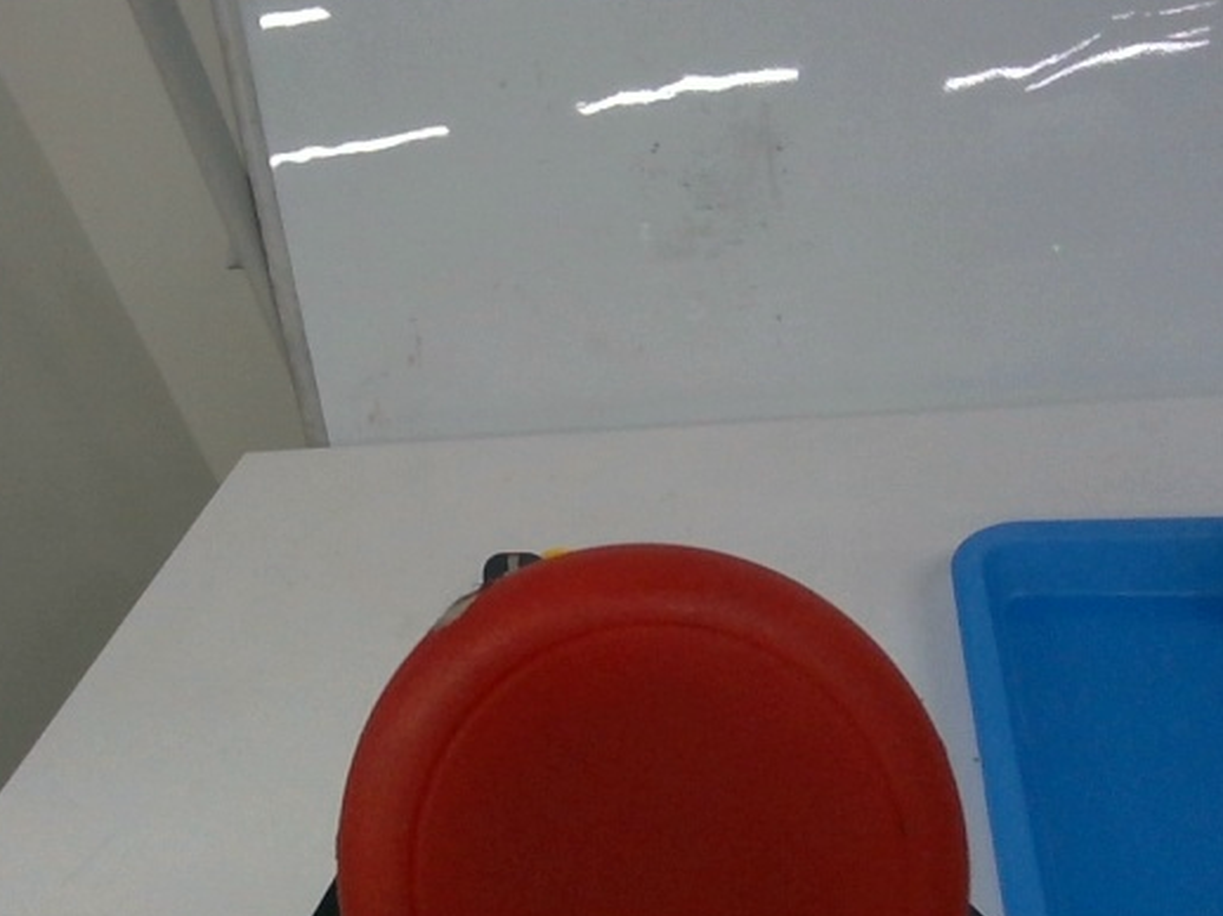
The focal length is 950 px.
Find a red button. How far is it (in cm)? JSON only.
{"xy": [655, 801], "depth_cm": 6.2}
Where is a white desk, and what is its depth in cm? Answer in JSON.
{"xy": [326, 636], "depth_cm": 58.2}
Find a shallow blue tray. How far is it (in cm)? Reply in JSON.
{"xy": [1117, 754], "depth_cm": 39.3}
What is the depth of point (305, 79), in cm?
66.6
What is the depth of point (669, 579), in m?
0.06
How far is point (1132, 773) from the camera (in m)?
0.39
